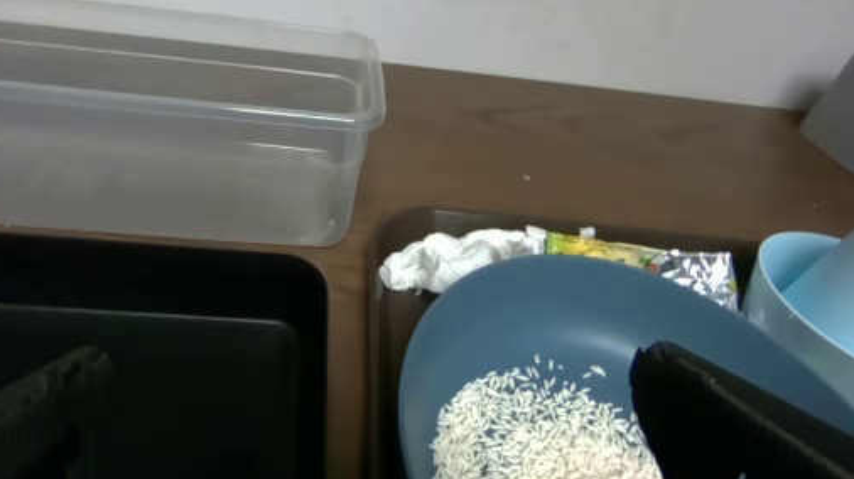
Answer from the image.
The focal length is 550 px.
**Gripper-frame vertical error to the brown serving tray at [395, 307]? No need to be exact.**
13 centimetres down

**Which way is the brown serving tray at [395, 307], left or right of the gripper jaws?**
Right

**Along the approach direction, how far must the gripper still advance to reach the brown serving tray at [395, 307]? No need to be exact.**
~18 centimetres

